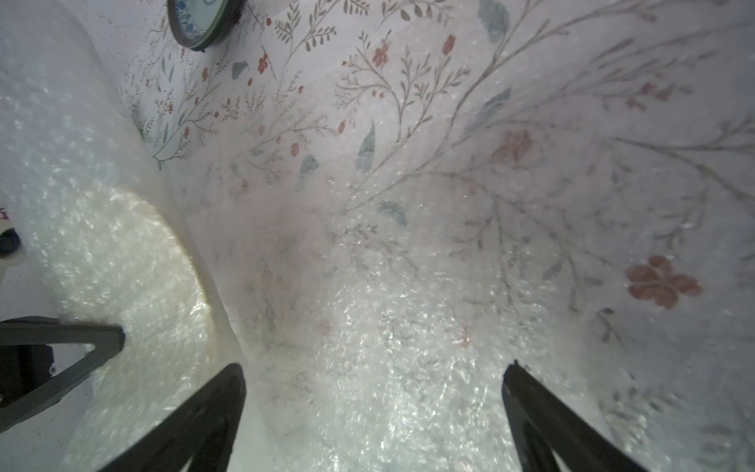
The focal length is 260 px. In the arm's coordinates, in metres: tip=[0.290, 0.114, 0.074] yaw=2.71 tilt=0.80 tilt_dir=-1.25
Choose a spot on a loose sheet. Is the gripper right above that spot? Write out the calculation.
Loose sheet: pixel (409, 326)
Spot straight below the gripper: (441, 338)
Offset right in the picture ≈ -0.020 m
Offset up in the picture ≈ 0.004 m
Picture right, in the arm's axes = (cos(yaw), sin(yaw)) = (cos(2.71), sin(2.71)) = (-0.908, 0.418)
Picture up, in the arm's axes = (-sin(yaw), cos(yaw)) = (-0.418, -0.908)
Move = offset right × picture right + offset up × picture up = -0.020 × (-0.908, 0.418) + 0.004 × (-0.418, -0.908) = (0.016, -0.012) m
New position = tip + move = (0.290, 0.114) + (0.016, -0.012) = (0.306, 0.102) m
Distance to move = √(0.016² + (-0.012)²) = 0.02000 m
Lined up (within 0.02 m)? 0.02000 ≥ 0.02, so no
